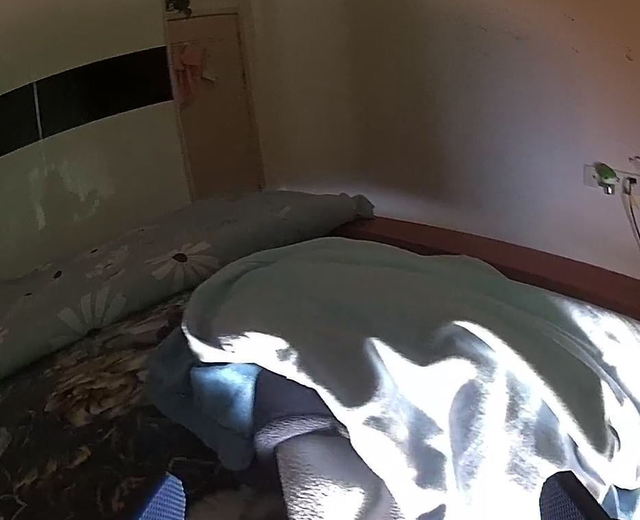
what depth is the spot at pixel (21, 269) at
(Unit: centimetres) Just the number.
161.3
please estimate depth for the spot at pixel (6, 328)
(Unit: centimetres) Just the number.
66.0
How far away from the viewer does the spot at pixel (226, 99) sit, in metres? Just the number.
3.452
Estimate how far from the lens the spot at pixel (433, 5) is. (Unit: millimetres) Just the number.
1792
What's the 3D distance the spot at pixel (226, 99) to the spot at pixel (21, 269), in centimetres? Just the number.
237.2
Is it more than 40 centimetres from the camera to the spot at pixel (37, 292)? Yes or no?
yes
